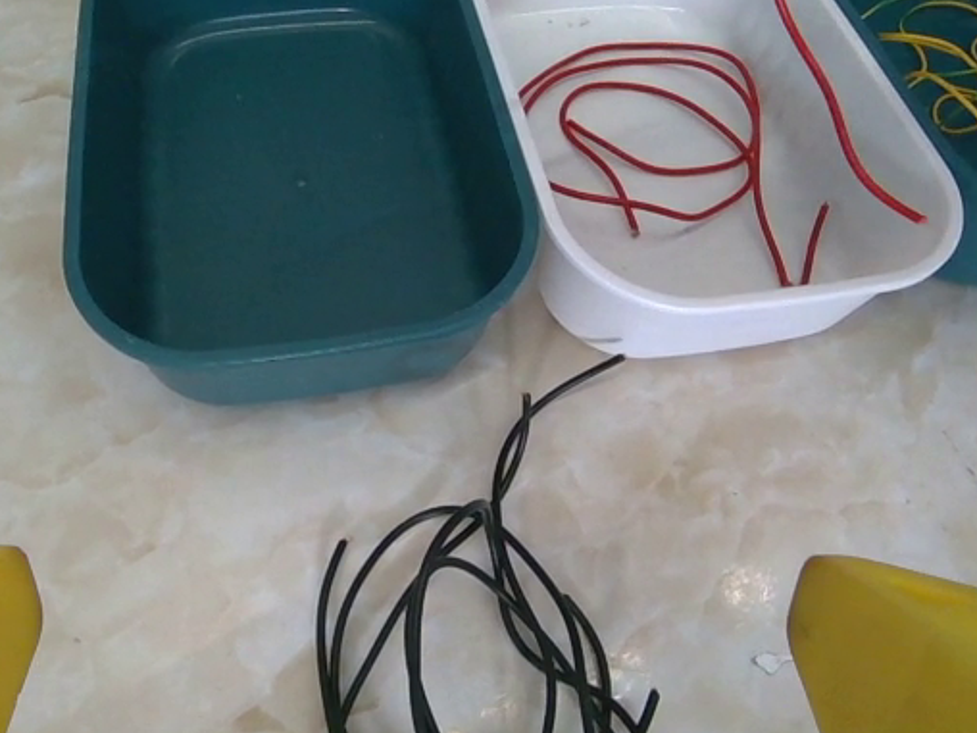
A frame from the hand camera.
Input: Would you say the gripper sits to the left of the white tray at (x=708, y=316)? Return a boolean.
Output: True
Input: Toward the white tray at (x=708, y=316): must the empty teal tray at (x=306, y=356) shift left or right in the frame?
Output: right
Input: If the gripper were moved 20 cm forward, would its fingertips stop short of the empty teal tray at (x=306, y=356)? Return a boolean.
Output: False
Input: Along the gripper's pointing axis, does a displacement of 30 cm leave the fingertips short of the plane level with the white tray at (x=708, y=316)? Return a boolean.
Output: False
